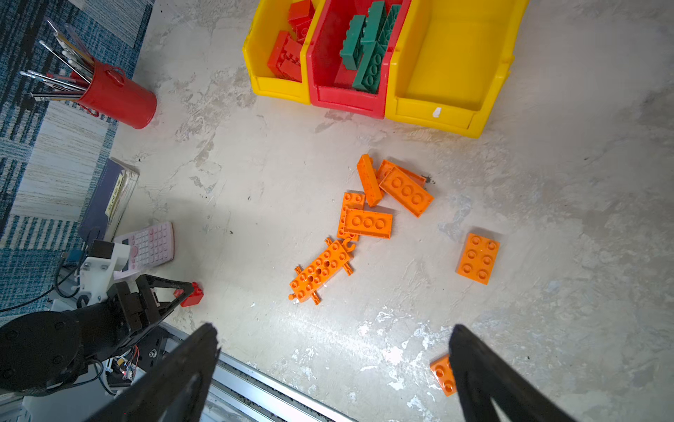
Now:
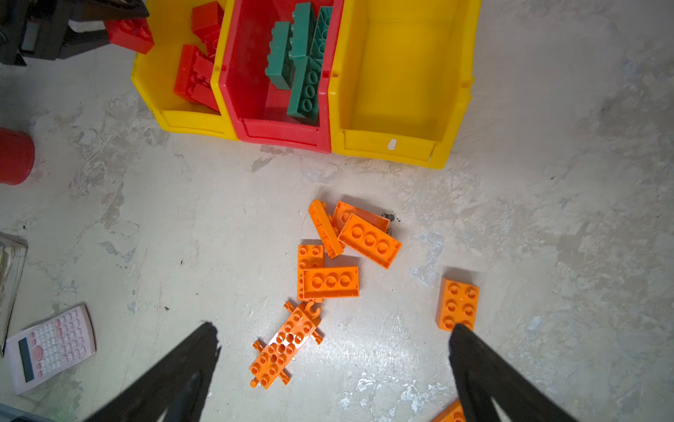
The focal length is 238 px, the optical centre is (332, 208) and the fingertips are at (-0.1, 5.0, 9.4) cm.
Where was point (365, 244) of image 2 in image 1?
[402, 194]
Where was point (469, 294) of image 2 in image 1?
[489, 246]
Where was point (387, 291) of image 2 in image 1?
[414, 241]
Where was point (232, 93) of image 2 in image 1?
[313, 64]
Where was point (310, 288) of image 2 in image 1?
[350, 225]
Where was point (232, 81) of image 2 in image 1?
[315, 56]
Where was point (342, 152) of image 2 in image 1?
[393, 117]
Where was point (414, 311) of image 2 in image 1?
[436, 261]
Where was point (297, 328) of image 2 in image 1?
[334, 256]
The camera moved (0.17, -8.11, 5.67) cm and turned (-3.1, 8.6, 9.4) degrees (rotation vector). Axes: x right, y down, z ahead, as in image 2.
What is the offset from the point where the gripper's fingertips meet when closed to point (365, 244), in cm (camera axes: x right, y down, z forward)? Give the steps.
Match in image 1: (402, 194)
Lens distortion: small
With the camera's turn undone = (402, 194) rotated by (3.1, -8.6, -9.4) degrees = (361, 174)
Shift in y = 174 - 244 = -70 px
Pixels from centre = 174 - 208 = -34 px
Depth = (focal length · move down - pixels from centre · move ahead) / shift = (238 · (-8.11) - (-34) · 5.67) / (-70) = (-1930.18 - (-192.78)) / (-70) = -1737.4 / (-70) = 24.8 cm
Right of the camera ≈ 3.4 cm
Down from the camera ≈ 3.5 cm
Offset = (right, down, depth) - fingertips = (3.4, 3.5, 24.8) - (-0.1, 5.0, 9.4) = (3.5, -1.5, 15.4) cm
Is that point where the fingertips would close? no
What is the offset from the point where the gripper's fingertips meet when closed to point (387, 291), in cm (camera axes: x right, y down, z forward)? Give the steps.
Match in image 1: (414, 241)
Lens distortion: small
With the camera's turn undone = (414, 241) rotated by (3.1, -8.6, -9.4) degrees = (379, 217)
Shift in y = 217 - 291 = -74 px
Pixels from centre = 217 - 208 = 9 px
Depth = (focal length · move down - pixels from centre · move ahead) / shift = (238 · (-8.11) - 9 · 5.67) / (-74) = (-1930.18 - 51.03) / (-74) = -1981.21 / (-74) = 26.8 cm
Right of the camera ≈ 6.1 cm
Down from the camera ≈ 8.8 cm
Offset = (right, down, depth) - fingertips = (6.1, 8.8, 26.8) - (-0.1, 5.0, 9.4) = (6.2, 3.8, 17.4) cm
Is that point where the fingertips would close? no
